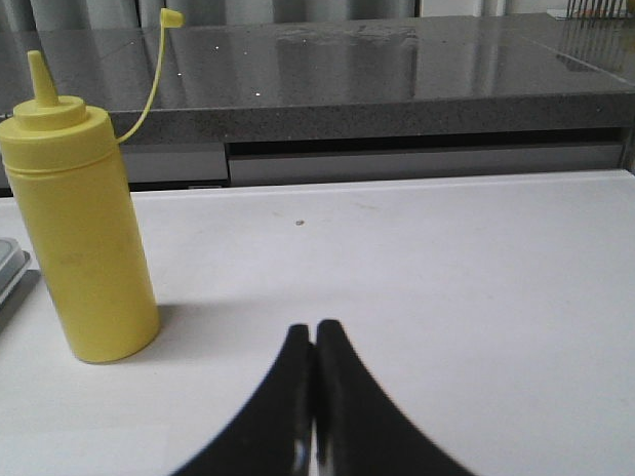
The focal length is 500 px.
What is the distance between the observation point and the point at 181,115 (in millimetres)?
536

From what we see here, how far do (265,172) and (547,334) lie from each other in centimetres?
35.1

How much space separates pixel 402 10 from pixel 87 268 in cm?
97.1

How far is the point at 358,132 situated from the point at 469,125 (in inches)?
4.74

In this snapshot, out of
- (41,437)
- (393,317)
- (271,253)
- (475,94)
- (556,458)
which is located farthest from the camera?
(475,94)

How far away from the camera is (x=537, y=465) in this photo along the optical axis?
0.274 metres

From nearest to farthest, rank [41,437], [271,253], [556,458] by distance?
1. [556,458]
2. [41,437]
3. [271,253]

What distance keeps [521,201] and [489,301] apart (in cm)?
18.3

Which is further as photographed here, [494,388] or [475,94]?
[475,94]

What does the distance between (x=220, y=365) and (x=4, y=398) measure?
13.6 centimetres

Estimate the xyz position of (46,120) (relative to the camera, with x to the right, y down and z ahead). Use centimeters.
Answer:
(-14.6, -6.3, 27.2)

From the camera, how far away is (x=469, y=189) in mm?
561

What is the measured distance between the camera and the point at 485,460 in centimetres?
27.7

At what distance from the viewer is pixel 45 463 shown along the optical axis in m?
0.286

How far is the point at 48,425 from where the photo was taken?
0.307 meters

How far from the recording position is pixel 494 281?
1.359ft

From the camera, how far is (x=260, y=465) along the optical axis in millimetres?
64

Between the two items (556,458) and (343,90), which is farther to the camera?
(343,90)

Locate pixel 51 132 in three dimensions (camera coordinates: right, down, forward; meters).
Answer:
(-0.144, -0.057, 0.273)

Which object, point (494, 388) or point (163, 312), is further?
point (163, 312)

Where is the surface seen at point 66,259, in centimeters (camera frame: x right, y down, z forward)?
(-15.0, 1.2, 30.2)

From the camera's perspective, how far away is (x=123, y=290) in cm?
33.2

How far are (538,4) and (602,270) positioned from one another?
839 mm
